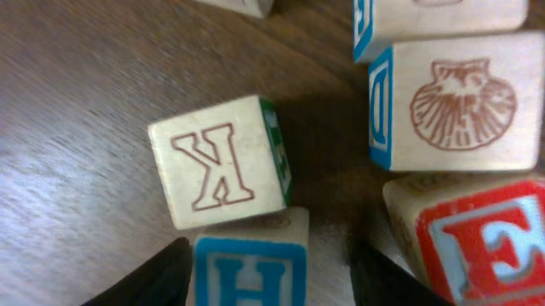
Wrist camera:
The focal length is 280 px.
Question: distance from camera to the blue block at (x=250, y=270)?
(1) 108 mm (2) 71 mm
Answer: 2

Question: How far across, left or right, is the blue block at (x=250, y=270) from the jaws? Answer in mm.
Answer: 5 mm to the left.

